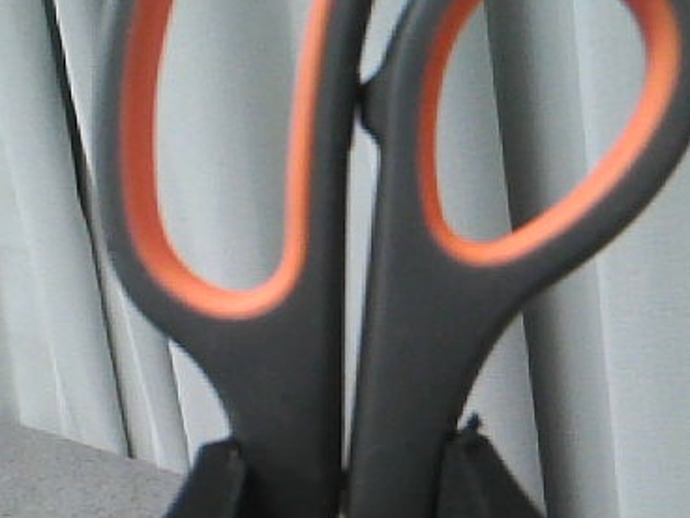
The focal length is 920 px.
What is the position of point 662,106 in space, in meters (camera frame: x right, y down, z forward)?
(0.041, -0.020, 0.118)

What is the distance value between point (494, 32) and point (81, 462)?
17.29 inches

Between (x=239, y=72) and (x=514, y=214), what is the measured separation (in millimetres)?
185

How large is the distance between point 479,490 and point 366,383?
0.025 m

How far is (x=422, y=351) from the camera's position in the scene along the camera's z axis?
0.118m

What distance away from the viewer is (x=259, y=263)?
21.91 inches

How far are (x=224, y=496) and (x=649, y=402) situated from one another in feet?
1.134

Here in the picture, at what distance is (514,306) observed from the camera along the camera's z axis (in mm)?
120

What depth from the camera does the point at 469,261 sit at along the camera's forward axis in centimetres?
11.8

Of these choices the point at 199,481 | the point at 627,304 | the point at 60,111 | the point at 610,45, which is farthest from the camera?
the point at 60,111

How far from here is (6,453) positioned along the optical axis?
708 mm

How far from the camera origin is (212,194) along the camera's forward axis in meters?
0.554

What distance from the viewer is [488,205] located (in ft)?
1.463

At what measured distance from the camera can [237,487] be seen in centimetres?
9.8

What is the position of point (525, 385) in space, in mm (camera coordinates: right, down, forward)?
(91, 64, 463)

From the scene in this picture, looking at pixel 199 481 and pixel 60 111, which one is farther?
pixel 60 111

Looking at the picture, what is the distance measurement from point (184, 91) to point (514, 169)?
0.207m

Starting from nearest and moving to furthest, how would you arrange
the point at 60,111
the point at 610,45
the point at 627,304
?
the point at 610,45
the point at 627,304
the point at 60,111

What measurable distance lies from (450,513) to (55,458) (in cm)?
64.6

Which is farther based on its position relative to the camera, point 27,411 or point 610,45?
point 27,411

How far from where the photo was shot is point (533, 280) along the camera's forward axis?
120mm

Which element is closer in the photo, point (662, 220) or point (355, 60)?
point (355, 60)

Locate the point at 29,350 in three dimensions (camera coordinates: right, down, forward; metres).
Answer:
(-0.251, 0.072, 0.733)
